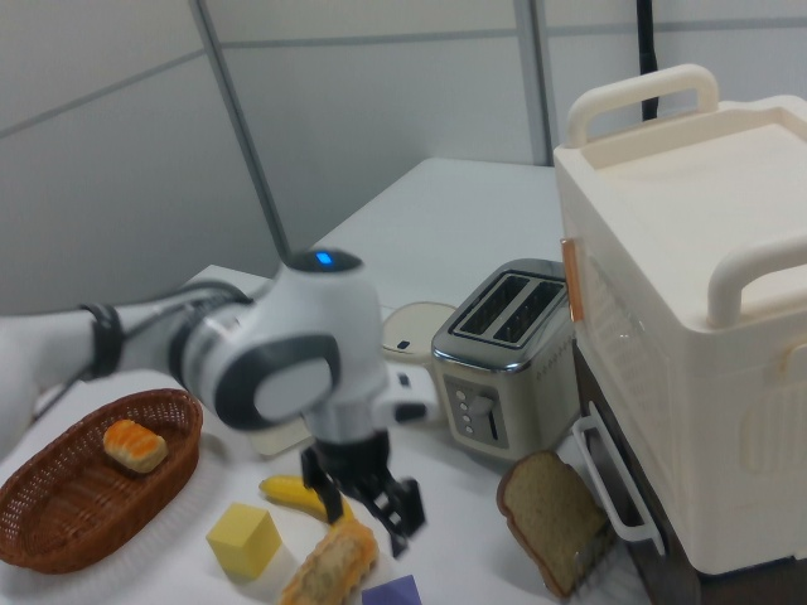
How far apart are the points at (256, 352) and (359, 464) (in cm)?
19.0
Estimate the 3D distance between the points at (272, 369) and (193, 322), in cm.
9.6
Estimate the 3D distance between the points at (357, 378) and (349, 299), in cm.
8.1
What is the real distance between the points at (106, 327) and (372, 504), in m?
0.32
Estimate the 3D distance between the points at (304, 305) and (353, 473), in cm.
19.9
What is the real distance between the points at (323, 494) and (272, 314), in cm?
28.5
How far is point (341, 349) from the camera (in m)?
0.66
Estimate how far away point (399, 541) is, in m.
0.80
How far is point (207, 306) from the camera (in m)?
0.67
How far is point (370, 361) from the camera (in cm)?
69.4
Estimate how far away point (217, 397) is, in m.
0.61
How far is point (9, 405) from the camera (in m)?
0.49
